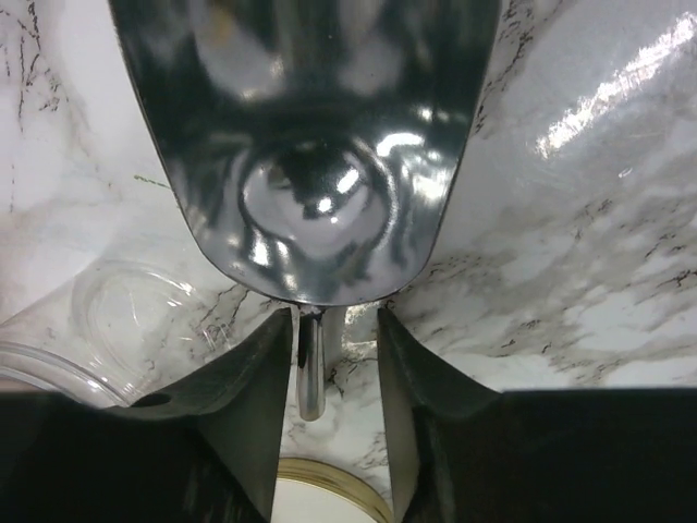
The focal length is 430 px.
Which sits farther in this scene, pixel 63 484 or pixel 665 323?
pixel 665 323

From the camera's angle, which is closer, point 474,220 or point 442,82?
point 442,82

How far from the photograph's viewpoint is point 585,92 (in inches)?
4.23

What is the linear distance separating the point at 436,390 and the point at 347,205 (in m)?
0.045

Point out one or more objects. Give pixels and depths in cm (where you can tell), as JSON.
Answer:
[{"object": "clear cup", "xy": [87, 327]}, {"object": "shiny metal scoop", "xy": [316, 163], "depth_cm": 9.4}]

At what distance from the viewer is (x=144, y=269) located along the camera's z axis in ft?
0.540

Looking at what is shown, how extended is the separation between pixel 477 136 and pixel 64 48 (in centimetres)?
12.8

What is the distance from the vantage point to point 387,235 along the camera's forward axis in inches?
4.01

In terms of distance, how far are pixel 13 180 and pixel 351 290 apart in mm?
140

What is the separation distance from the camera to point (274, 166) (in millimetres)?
94

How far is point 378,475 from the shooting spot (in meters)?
0.193

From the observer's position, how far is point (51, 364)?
204 mm

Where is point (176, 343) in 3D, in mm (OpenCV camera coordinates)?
(-74, 34, 180)

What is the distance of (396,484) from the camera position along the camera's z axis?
9.6cm

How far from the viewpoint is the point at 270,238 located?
0.103 metres

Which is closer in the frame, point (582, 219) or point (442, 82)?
point (442, 82)

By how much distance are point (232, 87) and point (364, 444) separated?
155 millimetres

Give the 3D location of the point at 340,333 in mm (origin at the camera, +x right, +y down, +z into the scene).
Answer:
(-4, 26, 160)
